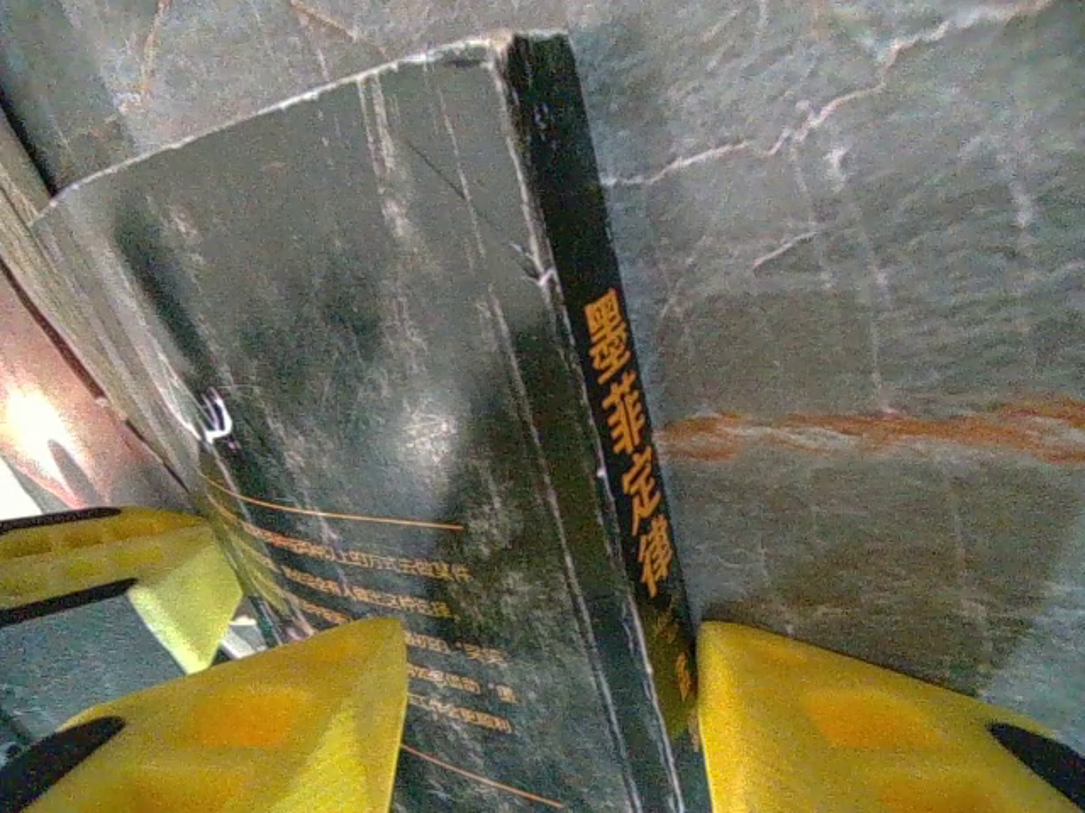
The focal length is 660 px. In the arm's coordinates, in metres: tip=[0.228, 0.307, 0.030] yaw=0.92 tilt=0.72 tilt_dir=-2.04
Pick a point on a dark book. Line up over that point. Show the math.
Dark book: pixel (348, 295)
Going straight down, the gripper lands at: (552, 650)
Error right in the picture ≈ -0.026 m
Error up in the picture ≈ 0.048 m
Picture right, in the arm's axes = (cos(yaw), sin(yaw)) = (cos(0.92), sin(0.92)) = (0.606, 0.796)
Picture up, in the arm's axes = (-sin(yaw), cos(yaw)) = (-0.796, 0.606)
Move = error right × picture right + error up × picture up = -0.026 × (0.606, 0.796) + 0.048 × (-0.796, 0.606) = (-0.054, 0.008) m
Target = tip + move = (0.228, 0.307) + (-0.054, 0.008) = (0.174, 0.315) m
Distance to move = √((-0.054)² + 0.008²) = 0.055 m
Lined up already (within 0.02 m)? 0.055 ≥ 0.02, so no
